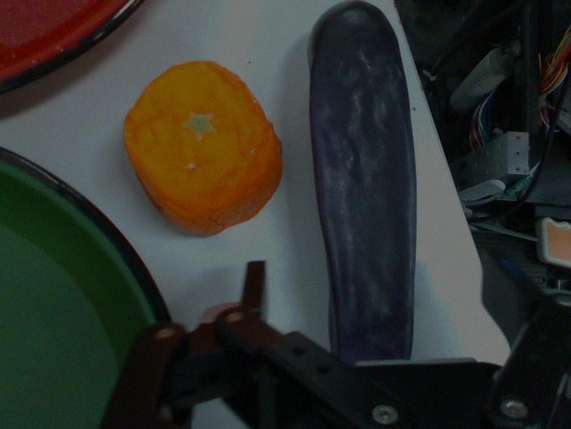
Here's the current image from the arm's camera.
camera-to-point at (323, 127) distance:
210 millimeters
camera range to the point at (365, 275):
207 millimeters
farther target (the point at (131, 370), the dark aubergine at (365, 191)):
the dark aubergine at (365, 191)
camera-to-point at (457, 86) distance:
678 millimeters
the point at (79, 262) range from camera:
207 millimeters
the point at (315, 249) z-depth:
234 millimeters
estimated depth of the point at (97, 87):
234 millimeters
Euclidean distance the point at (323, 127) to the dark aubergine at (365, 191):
30 millimeters
